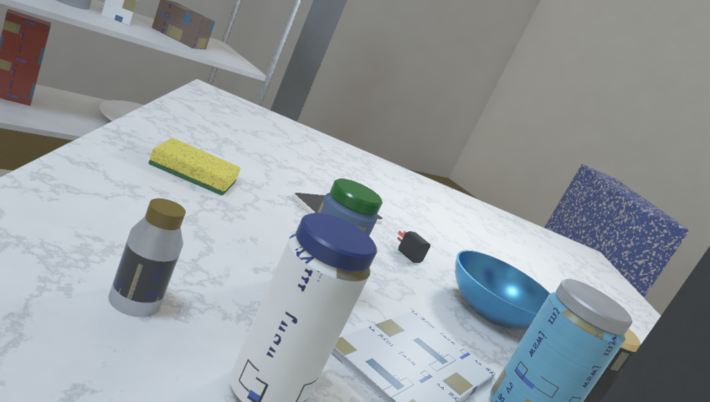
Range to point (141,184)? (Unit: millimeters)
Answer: approx. 721 millimeters
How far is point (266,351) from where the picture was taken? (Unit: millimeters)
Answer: approx. 428 millimeters
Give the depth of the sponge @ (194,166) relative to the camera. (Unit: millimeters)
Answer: approx. 782 millimeters
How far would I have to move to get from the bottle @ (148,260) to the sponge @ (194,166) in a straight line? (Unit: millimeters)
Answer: approx. 328 millimeters
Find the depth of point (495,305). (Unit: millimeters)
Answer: approx. 741 millimeters
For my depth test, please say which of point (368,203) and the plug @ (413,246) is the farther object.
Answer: the plug @ (413,246)
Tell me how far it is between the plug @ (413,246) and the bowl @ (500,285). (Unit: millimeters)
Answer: approx. 144 millimeters
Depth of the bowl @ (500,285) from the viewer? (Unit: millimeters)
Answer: approx. 871 millimeters
